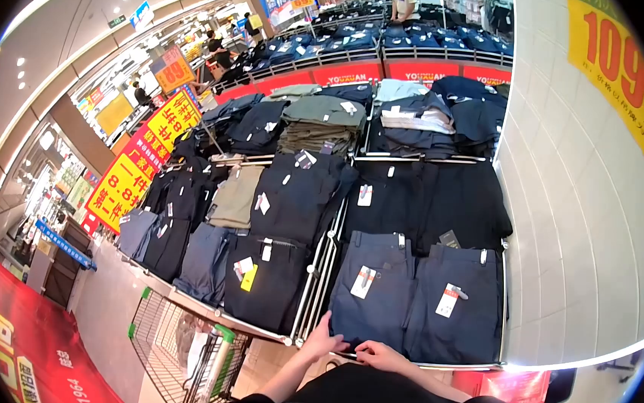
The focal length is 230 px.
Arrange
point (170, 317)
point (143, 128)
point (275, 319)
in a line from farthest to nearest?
1. point (143, 128)
2. point (170, 317)
3. point (275, 319)

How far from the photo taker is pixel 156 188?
1231 millimetres

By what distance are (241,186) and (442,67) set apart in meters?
1.866

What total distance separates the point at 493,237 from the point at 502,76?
1.803 m

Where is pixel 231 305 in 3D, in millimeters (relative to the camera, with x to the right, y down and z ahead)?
(-329, 376, 743)

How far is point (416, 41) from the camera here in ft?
5.251

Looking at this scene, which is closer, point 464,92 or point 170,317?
point 464,92

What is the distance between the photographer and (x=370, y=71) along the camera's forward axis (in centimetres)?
185.3

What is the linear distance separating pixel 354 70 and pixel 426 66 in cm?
65.9

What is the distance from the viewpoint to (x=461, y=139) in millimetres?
725

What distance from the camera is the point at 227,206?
1.031 metres

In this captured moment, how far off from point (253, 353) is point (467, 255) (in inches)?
55.43

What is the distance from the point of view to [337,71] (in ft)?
6.409

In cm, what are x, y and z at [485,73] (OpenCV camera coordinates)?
(143.6, -113.9, 144.1)

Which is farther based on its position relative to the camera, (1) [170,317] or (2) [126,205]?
(2) [126,205]

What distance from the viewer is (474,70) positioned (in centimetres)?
146.3

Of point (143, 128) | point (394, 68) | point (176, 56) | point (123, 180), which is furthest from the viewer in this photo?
point (394, 68)

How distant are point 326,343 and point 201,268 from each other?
2.099 ft

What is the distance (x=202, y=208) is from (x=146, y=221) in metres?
0.502

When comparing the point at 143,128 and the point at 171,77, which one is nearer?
the point at 171,77

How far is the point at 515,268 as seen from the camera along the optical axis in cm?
46.3

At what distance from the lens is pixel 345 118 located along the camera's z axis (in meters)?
0.921

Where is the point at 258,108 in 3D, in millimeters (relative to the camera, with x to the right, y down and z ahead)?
(-360, -530, 1225)
